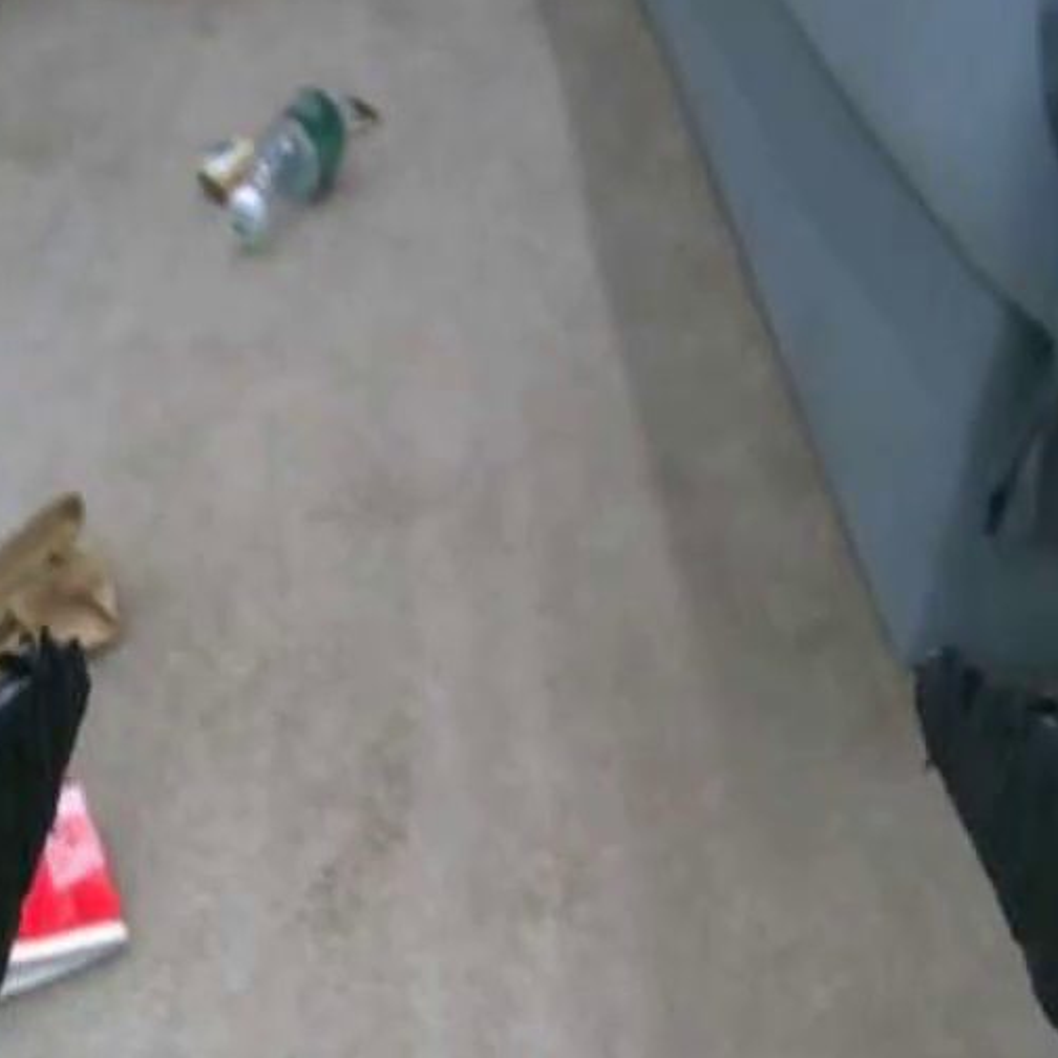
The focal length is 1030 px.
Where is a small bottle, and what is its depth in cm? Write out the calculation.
Position in the image: (299, 158)
Endpoints: (255, 153), (326, 194)
Apparent size = √((326 - 255)² + (194 - 153)²) = 82 px
True size ≈ 7.4 cm
Distance from the camera = focal length · true size / apparent size = 1030 · 7.4 / 82 = 93.0 cm
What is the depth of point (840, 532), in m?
0.65
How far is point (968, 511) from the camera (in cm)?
50.4
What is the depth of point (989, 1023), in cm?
45.5
